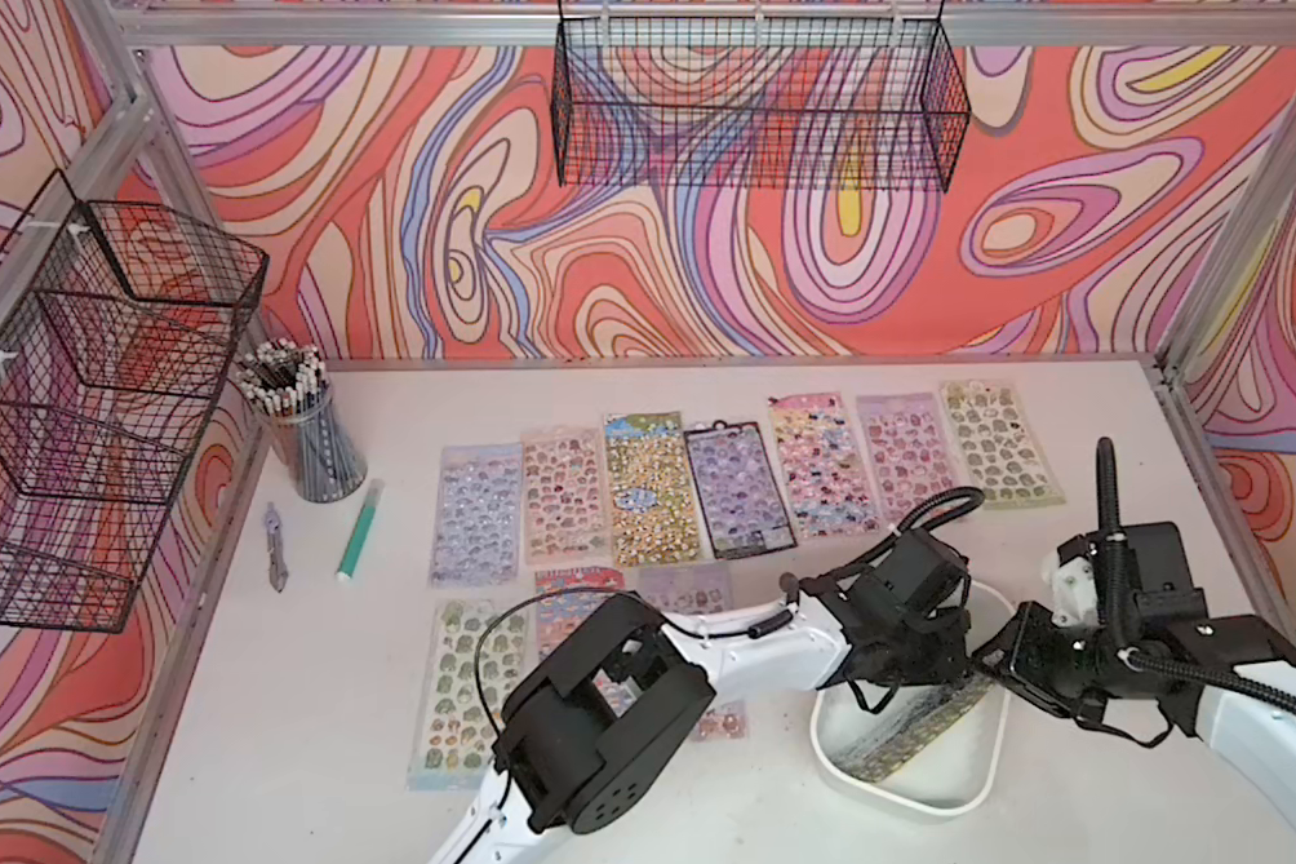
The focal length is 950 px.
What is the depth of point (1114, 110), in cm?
101.4
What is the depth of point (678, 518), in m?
1.071
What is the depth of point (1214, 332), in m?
1.190
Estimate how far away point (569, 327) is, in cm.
122.0
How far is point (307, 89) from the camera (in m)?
0.976
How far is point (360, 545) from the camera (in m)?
1.047
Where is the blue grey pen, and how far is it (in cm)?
(273, 523), 105.4 cm
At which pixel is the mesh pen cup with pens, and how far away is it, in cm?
(288, 388), 95.6 cm
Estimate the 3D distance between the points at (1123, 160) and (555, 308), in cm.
68.1
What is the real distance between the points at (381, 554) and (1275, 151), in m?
1.068
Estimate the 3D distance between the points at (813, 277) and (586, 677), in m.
0.718
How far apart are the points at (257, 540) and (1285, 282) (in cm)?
118.0
